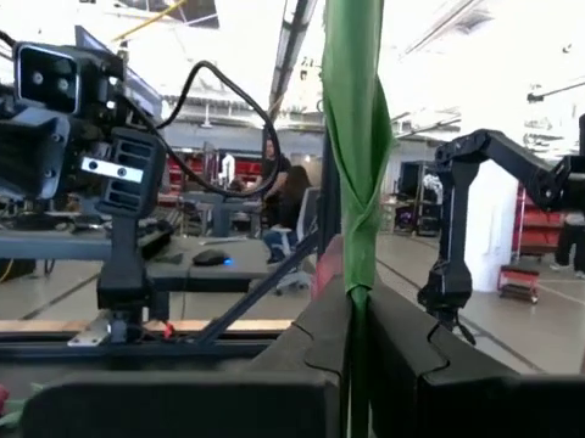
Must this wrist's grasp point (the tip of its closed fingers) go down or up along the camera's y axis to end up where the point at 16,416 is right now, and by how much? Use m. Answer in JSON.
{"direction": "down", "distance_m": 0.224}

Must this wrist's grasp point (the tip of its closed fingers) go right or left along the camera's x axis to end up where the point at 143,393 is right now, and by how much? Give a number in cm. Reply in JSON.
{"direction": "left", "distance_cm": 3.1}

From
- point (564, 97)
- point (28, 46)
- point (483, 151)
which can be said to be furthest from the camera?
point (564, 97)

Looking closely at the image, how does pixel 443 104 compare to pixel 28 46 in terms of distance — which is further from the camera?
pixel 443 104

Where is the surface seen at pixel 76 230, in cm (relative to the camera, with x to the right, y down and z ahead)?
(-58.0, 3.2, 109.8)

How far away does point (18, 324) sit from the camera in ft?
2.597

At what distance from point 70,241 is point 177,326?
16.78 inches

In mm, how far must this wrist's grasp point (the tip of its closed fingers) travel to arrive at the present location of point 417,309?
32

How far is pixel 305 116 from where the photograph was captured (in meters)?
5.150

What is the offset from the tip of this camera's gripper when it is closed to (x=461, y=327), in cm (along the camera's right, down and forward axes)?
(32.6, 20.2, 66.8)

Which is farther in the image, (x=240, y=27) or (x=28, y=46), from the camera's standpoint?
(x=240, y=27)

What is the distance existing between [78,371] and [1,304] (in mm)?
3192

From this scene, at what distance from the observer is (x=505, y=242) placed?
4.381 metres

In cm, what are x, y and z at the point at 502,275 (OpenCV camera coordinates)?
(244.5, 66.0, 440.7)

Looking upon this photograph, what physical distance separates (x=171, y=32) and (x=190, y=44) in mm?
256

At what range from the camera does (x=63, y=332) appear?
0.747 metres

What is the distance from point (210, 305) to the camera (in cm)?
109.4

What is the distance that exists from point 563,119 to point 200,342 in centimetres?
516.3

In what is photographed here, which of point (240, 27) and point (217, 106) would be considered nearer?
point (240, 27)

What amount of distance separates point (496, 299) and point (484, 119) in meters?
2.033

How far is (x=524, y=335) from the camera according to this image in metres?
3.185

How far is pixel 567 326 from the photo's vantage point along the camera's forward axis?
3.412 metres

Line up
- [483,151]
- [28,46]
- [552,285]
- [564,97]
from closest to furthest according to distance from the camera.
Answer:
[28,46] < [483,151] < [564,97] < [552,285]

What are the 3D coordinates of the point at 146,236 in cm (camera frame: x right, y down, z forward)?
(-39.8, 4.9, 111.2)

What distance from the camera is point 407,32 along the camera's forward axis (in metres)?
4.596

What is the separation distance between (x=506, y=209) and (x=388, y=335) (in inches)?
192.55

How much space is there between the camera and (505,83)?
4207 mm
